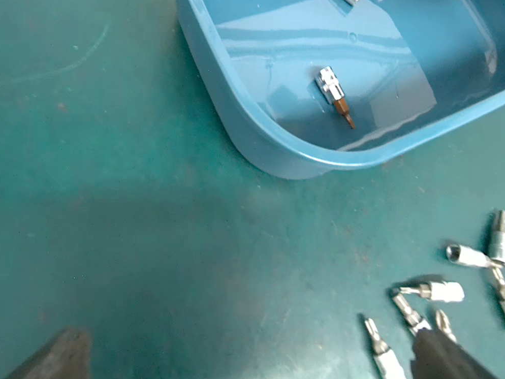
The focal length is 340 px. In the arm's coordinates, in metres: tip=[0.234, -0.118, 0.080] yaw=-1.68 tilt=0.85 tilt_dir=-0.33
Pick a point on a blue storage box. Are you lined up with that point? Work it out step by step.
Blue storage box: pixel (451, 37)
Going straight down, the gripper lands at: (216, 328)
Offset right in the image ~ 0.168 m
Offset up in the image ~ 0.179 m
Image right, in the arm's axes = (cos(yaw), sin(yaw)) = (cos(-1.68), sin(-1.68)) = (-0.109, -0.994)
Image up, in the arm's axes = (-sin(yaw), cos(yaw)) = (0.994, -0.109)
Move = offset right * image right + offset up * image up = 0.168 * (-0.109, -0.994) + 0.179 * (0.994, -0.109) = (0.160, -0.187) m
New position = tip + move = (0.234, -0.118) + (0.160, -0.187) = (0.394, -0.305) m
Length of the move = sqrt(0.160**2 + (-0.187)**2) = 0.246 m
Lined up (within 0.02 m)? 0.246 >= 0.02, so no
